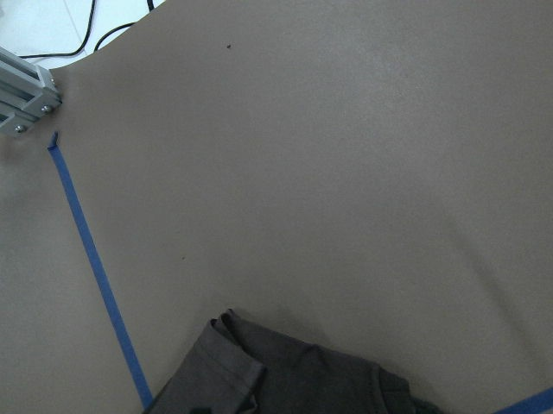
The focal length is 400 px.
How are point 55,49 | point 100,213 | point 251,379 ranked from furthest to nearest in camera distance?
point 55,49
point 100,213
point 251,379

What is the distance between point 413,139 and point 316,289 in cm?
12.4

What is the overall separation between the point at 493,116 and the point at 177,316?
0.266m

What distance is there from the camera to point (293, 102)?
0.307 meters

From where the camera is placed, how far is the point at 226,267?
301 mm

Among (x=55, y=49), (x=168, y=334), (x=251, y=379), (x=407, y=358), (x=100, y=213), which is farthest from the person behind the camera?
(x=55, y=49)

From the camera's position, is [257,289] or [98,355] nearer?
[257,289]

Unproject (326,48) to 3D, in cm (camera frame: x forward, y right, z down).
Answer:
(30.6, 3.7, -12.1)

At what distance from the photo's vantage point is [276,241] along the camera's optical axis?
293mm

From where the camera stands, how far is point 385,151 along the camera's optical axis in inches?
11.04

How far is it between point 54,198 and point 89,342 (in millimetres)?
133

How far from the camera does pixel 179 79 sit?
0.341m

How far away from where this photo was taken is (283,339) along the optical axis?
27.6 centimetres

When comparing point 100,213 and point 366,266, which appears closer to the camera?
point 366,266

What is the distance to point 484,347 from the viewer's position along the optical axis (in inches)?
9.59

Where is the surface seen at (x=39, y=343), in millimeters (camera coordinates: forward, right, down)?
(339, -203, 118)

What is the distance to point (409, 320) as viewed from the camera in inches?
10.17

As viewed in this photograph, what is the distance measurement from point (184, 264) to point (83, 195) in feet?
0.391

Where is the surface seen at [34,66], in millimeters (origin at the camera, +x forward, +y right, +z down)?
(349, -213, -122)

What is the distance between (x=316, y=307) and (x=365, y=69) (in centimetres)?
17.6

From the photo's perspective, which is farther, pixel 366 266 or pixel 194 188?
pixel 194 188

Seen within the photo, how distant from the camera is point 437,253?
260mm

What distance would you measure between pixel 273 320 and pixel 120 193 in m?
0.169
